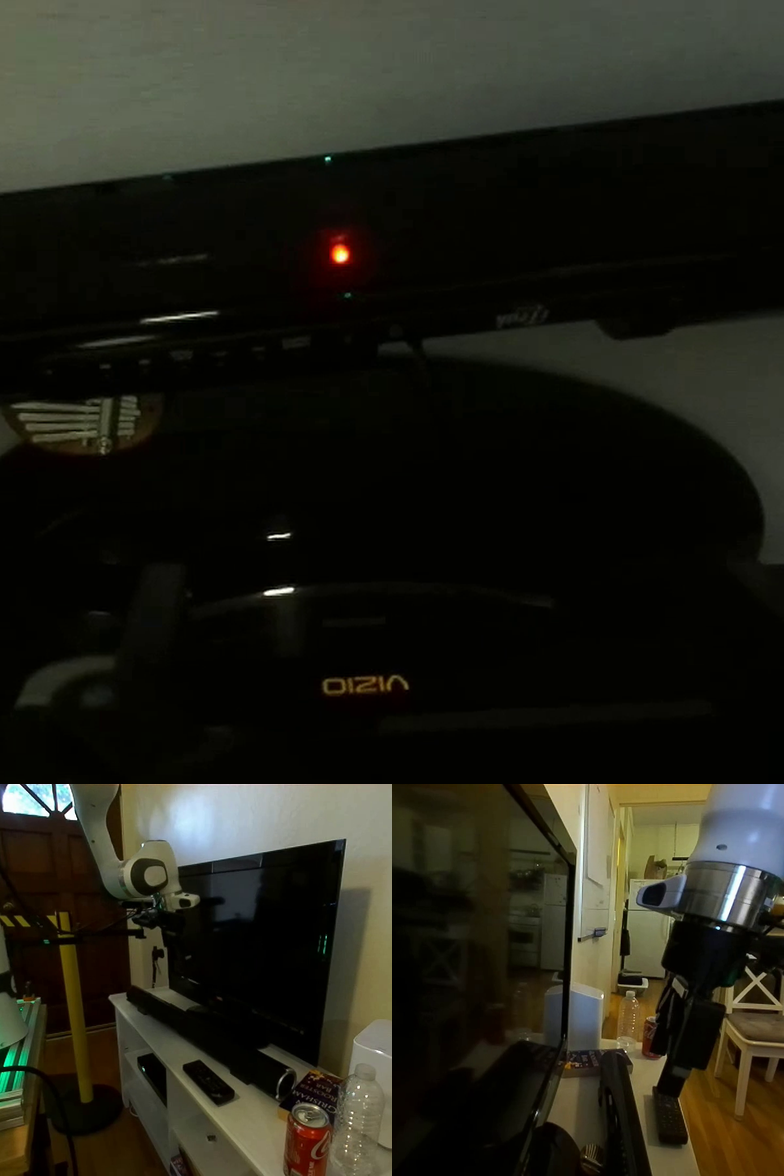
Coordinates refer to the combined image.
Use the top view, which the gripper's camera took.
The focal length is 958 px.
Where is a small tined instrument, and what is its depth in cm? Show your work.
Position in the image: (90, 423)
Endpoints: (14, 432), (158, 422)
Size in the image = sqrt((158 - 14)**2 + (432 - 422)**2) = 144 px
True size ~ 6.3 cm
Depth = focal length * true size / size in the image = 958 * 6.3 / 144 = 41.9 cm
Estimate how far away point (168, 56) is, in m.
0.345
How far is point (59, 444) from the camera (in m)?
0.410
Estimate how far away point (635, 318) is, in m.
0.324
